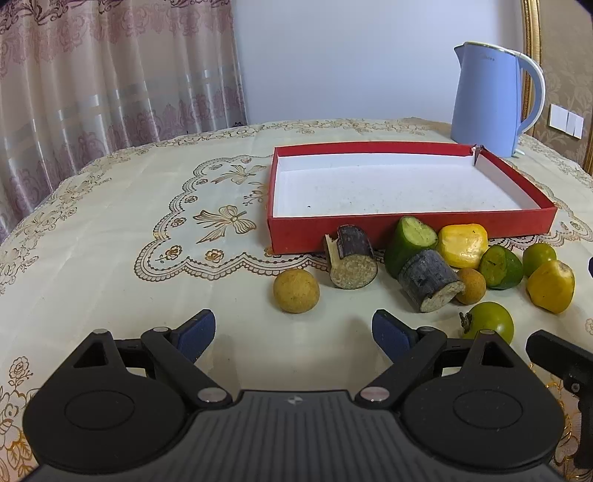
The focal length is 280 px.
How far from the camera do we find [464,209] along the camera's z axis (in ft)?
0.876

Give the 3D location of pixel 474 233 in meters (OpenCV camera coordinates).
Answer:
(0.148, -0.011, 0.194)

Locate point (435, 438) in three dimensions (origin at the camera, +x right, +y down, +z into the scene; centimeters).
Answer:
(3.0, 4.1, 4.3)

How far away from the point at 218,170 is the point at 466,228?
33.7 centimetres

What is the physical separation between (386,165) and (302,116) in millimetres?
979

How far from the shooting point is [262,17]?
93.6 cm

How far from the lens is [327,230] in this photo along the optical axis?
0.685 feet

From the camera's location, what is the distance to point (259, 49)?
3.414 feet

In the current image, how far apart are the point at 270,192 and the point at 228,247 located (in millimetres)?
61

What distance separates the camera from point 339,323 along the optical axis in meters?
0.171

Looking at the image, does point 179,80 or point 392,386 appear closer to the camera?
point 392,386

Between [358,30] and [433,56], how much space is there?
33.2 centimetres

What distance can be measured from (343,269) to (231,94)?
1.300m

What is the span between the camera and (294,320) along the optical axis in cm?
17.5

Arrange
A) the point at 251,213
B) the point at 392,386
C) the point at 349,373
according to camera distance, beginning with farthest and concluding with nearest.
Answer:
the point at 251,213
the point at 349,373
the point at 392,386

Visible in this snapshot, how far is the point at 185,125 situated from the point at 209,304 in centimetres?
107.5

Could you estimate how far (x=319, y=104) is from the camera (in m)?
1.142

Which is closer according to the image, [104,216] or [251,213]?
[251,213]

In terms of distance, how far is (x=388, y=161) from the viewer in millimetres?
359

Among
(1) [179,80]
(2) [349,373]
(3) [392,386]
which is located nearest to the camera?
(3) [392,386]

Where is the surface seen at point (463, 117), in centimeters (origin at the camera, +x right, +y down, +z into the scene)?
(34.0, -26.0, 43.8)

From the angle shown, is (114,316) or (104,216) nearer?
(114,316)

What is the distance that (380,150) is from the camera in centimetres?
35.5
